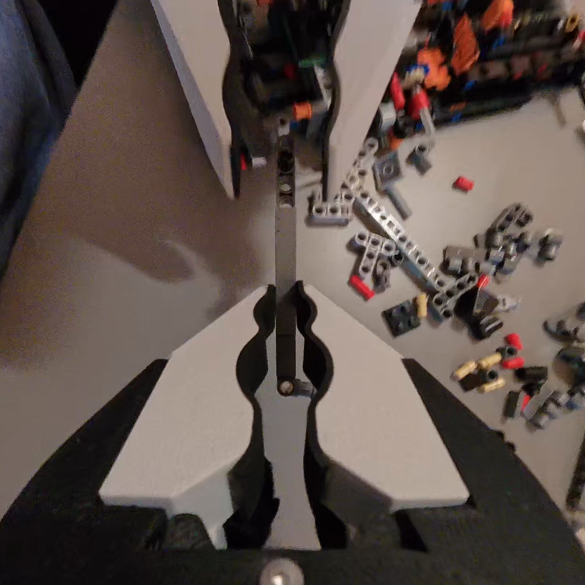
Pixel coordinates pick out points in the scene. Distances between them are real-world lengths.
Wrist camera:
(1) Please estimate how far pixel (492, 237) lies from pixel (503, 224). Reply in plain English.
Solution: The direct distance between pixel (492, 237) and pixel (503, 224) works out to 10 millimetres.
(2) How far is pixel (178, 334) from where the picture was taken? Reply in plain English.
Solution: Pixel (178, 334) is at a depth of 190 millimetres.
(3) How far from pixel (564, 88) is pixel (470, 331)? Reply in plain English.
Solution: A straight line from pixel (470, 331) to pixel (564, 88) would be 172 millimetres long.
